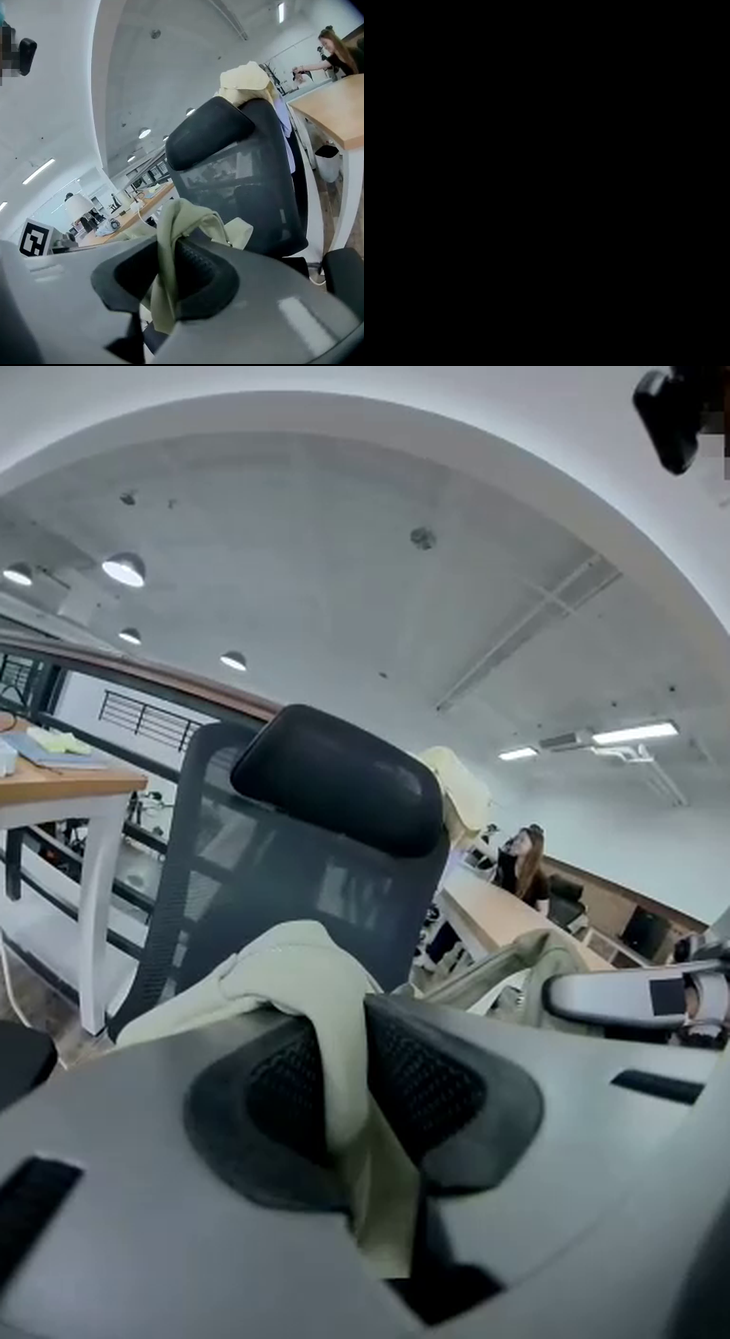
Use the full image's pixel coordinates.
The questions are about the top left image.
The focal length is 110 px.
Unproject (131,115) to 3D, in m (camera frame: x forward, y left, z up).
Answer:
(3.785, 1.963, 2.693)

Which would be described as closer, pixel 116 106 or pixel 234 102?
pixel 234 102

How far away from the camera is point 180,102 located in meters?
4.939

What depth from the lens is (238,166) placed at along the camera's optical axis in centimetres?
37.4

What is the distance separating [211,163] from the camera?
1.442ft

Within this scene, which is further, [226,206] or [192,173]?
[192,173]

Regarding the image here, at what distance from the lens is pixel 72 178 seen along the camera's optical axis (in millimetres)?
2909

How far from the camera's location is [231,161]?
38.8cm

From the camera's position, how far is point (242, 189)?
369 millimetres

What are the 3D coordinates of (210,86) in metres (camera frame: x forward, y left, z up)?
(3.996, -1.347, 4.160)

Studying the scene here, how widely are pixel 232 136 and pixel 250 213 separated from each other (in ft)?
0.866

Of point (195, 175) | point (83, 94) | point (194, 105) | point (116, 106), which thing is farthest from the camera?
point (194, 105)

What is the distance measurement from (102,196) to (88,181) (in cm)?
95.9

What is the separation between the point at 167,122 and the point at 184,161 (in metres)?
6.435

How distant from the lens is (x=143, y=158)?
6.682 m

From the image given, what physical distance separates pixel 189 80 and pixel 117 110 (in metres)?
3.184

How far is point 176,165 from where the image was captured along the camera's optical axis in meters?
0.483
